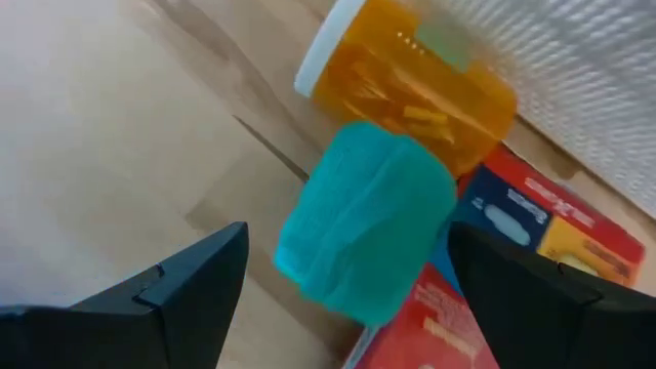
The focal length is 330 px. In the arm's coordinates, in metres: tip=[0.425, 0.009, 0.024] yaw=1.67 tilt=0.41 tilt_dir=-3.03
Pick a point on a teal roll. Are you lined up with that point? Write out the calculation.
Teal roll: at (366, 221)
Where the gripper would land: (358, 240)
Offset right in the picture: about 0.002 m
Offset up in the picture: about 0.007 m
Picture right, in the arm's axes = (cos(yaw), sin(yaw)) = (cos(1.67), sin(1.67)) = (-0.099, 0.995)
Picture up, in the arm's axes = (-sin(yaw), cos(yaw)) = (-0.995, -0.099)
Move = offset right * picture right + offset up * picture up = 0.002 * (-0.099, 0.995) + 0.007 * (-0.995, -0.099) = (-0.007, 0.001) m
Target = tip + move = (0.425, 0.009) + (-0.007, 0.001) = (0.418, 0.010) m
Distance to move = sqrt((-0.007)^2 + 0.001^2) = 0.007 m
Lined up (within 0.02 m)? 0.007 < 0.02, so yes
